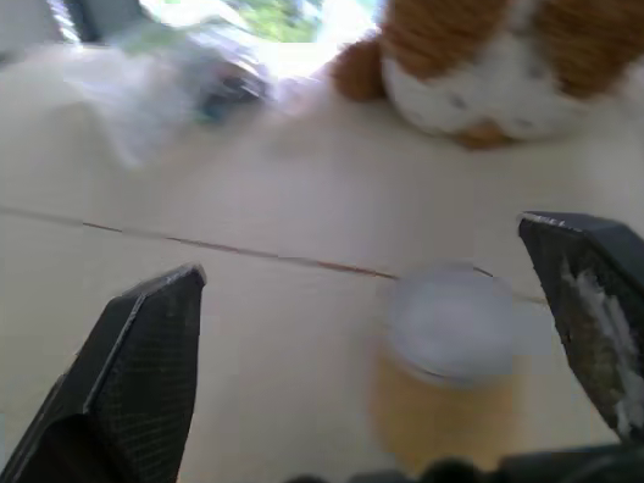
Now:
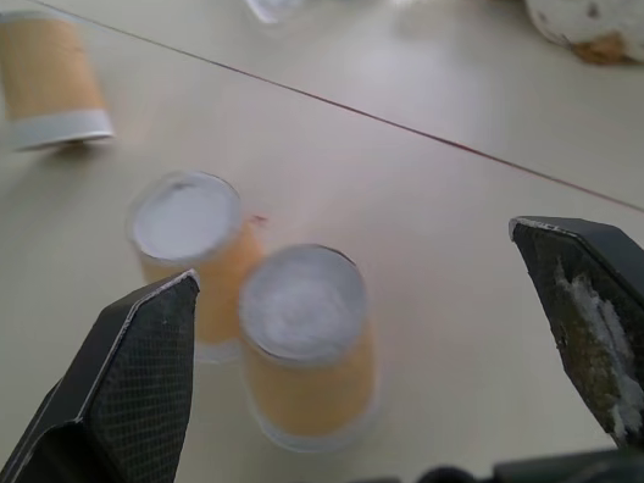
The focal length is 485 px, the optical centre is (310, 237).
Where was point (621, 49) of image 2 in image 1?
[498, 131]
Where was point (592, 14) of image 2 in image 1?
[457, 103]
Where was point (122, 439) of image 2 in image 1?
on the gripper
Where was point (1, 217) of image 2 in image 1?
out of view
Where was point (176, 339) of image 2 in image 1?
on the gripper
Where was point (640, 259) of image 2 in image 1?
on the gripper
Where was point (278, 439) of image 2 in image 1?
out of view
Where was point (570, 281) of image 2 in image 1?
on the gripper
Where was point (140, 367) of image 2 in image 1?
on the gripper
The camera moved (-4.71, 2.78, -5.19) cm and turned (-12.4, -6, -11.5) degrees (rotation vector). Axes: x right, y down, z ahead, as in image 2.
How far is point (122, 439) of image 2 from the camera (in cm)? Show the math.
Match in image 1: it moves with the camera, so can't triangulate
Estimated depth ≈ 6.5 cm
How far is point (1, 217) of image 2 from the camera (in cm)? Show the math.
Match in image 1: out of view, so can't triangulate
Estimated depth ≈ 32.7 cm
